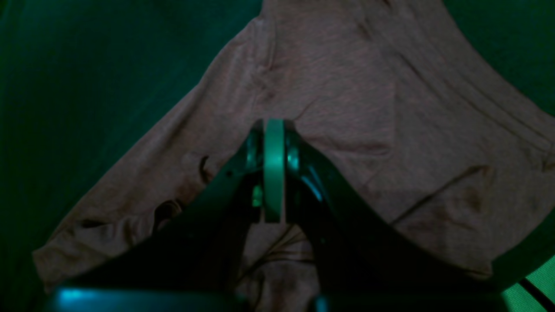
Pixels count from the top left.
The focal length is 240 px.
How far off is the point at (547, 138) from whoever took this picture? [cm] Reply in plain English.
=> Along the camera's viewing axis, the point at (547, 138) is 14.3 centimetres out.
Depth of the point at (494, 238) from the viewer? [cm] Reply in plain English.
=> The point at (494, 238) has a depth from the camera of 15.1 centimetres.
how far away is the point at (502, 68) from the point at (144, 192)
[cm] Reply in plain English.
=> The distance of the point at (144, 192) from the point at (502, 68) is about 29.5 centimetres.
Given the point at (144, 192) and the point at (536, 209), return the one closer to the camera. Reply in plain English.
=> Weighing the point at (144, 192) against the point at (536, 209) for camera distance, the nearer is the point at (536, 209).
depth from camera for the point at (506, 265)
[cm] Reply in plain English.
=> The z-distance from the camera to the point at (506, 265) is 15.0 centimetres.
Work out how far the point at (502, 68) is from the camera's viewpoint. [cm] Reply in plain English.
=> The range from the camera to the point at (502, 68) is 14.8 centimetres.
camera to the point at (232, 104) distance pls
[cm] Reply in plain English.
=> The camera depth at the point at (232, 104) is 19.7 centimetres.
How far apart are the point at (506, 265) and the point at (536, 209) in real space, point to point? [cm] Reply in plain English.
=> As the crow flies, the point at (506, 265) to the point at (536, 209) is 4.0 centimetres.
